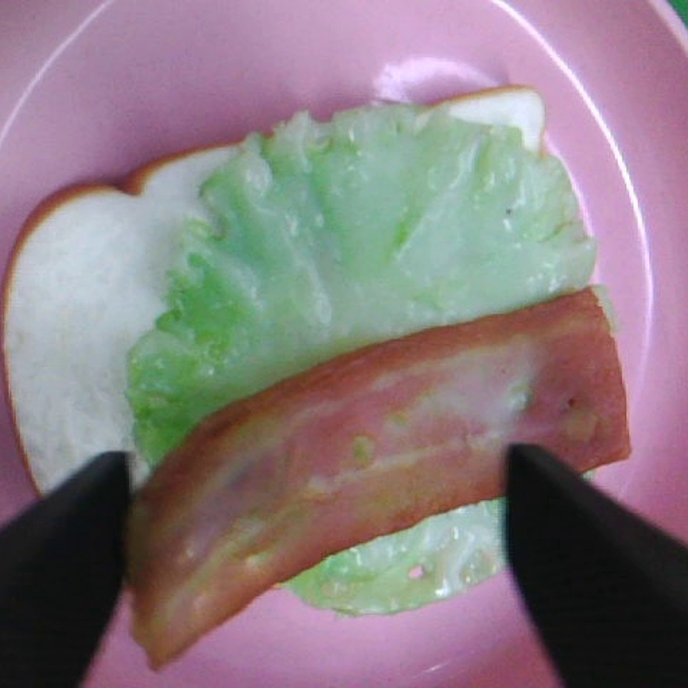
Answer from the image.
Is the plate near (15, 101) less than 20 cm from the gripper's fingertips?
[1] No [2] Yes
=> 2
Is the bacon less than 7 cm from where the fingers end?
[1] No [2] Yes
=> 2
